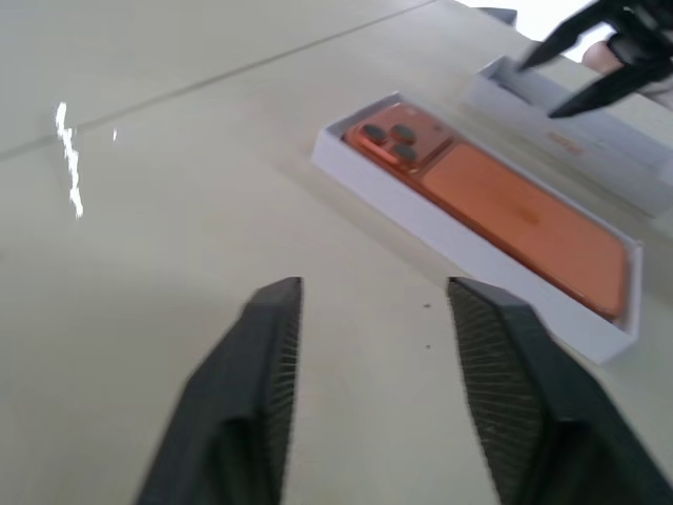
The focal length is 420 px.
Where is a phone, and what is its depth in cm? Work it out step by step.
Pixel: (533, 226)
Endpoints: (371, 118), (625, 287)
Apparent span = √((625 - 371)² + (287 - 118)²) = 305 px
True span ≈ 16.2 cm
Distance = focal length · true span / apparent span = 420 · 16.2 / 305 = 22.3 cm
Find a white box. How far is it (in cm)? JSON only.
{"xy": [599, 339], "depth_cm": 19.3}
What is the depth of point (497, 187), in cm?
24.0
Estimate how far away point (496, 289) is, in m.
0.091
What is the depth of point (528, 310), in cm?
7.7
